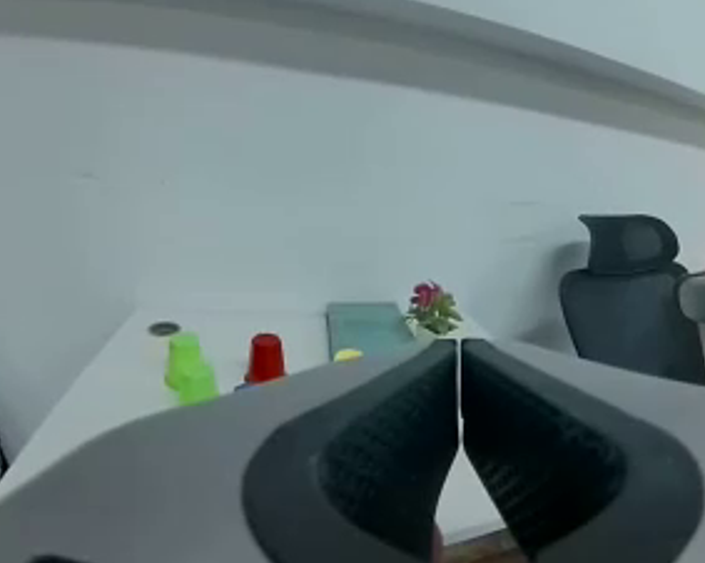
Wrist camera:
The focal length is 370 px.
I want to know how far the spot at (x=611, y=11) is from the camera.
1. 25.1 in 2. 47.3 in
1.
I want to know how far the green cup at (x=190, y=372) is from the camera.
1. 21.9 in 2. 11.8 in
1.
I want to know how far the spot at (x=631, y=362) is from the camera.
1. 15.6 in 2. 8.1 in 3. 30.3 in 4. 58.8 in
3.
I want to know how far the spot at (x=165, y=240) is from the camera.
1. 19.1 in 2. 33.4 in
2.
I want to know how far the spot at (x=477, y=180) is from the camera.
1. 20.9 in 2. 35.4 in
2.
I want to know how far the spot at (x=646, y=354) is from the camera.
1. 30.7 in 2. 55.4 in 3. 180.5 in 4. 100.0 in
1.
